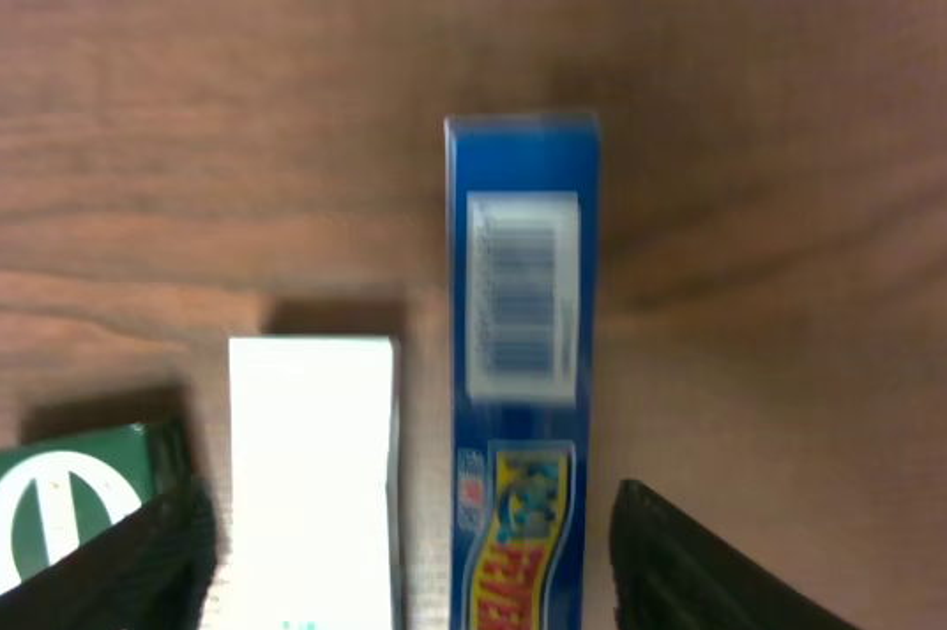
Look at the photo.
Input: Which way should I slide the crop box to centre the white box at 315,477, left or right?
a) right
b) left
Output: b)
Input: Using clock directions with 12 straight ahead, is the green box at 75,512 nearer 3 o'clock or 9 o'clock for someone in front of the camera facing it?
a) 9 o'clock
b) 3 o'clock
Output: b)
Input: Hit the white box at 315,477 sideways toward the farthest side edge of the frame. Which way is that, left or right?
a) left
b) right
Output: b)
